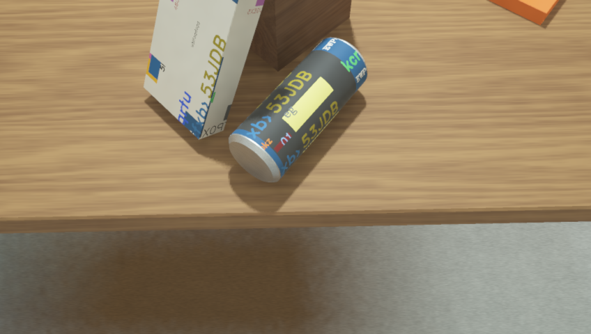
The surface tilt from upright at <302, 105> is 67°.
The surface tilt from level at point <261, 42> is 90°.
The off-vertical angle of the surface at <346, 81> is 36°.
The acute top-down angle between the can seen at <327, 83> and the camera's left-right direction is 53°.
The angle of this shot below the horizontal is 60°.
